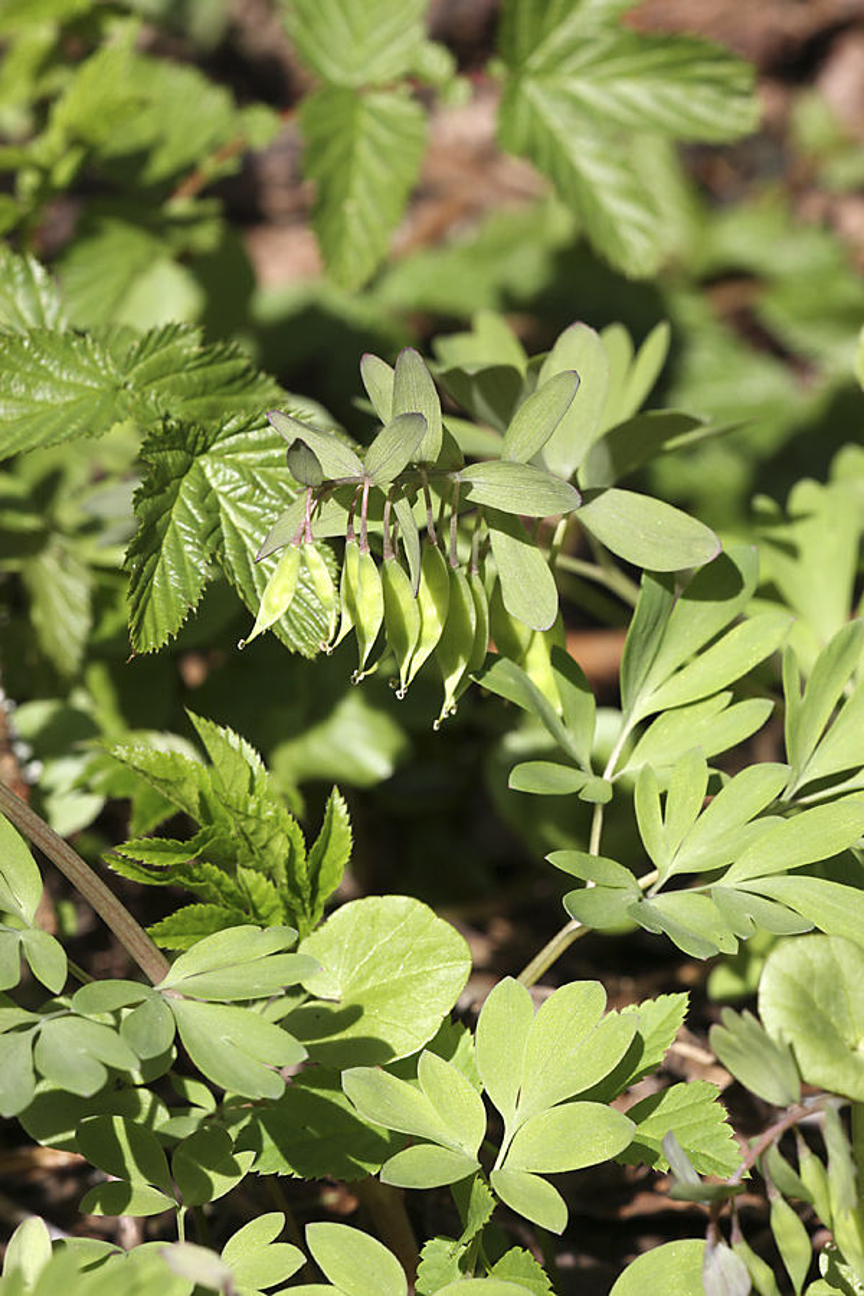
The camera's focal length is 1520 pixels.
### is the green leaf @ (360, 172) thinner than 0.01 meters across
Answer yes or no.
No.

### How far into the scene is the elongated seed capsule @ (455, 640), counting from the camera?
About 0.182 meters.

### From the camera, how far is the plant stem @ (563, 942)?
About 0.189 meters.

